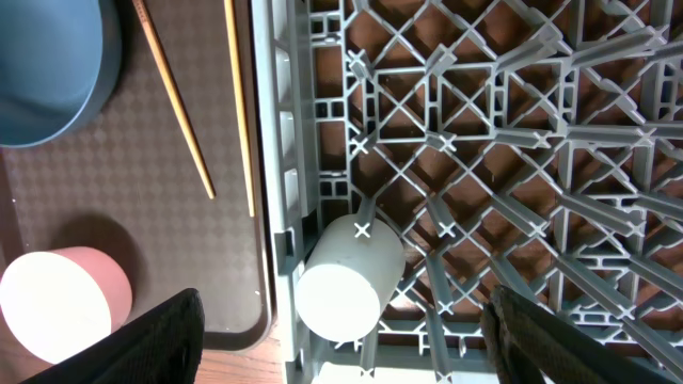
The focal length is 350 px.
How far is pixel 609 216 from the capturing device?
228 millimetres

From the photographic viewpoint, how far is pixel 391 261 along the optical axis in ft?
0.857

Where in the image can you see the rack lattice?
(481, 160)

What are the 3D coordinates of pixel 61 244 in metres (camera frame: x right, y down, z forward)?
(-0.299, 0.059, 0.370)

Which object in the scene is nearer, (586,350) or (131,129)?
(586,350)

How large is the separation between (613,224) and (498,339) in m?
0.188

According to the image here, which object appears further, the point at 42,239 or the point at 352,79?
the point at 42,239

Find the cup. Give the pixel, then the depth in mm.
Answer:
(347,278), 227 mm

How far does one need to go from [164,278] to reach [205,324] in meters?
0.064

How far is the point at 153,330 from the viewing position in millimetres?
80

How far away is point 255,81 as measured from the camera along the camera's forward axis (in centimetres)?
30.3

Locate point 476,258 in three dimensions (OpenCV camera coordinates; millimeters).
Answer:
(123, 61, 308)

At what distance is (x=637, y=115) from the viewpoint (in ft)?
0.841

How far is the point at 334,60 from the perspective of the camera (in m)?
0.290

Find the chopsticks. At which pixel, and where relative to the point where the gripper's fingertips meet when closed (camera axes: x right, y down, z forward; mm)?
[175,107], offset (-150, -112, 224)

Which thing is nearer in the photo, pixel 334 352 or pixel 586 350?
pixel 586 350

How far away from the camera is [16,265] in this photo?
324mm

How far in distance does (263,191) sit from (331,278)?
5.03 inches

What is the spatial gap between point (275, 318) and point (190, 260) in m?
0.104

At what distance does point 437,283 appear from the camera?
0.256 m
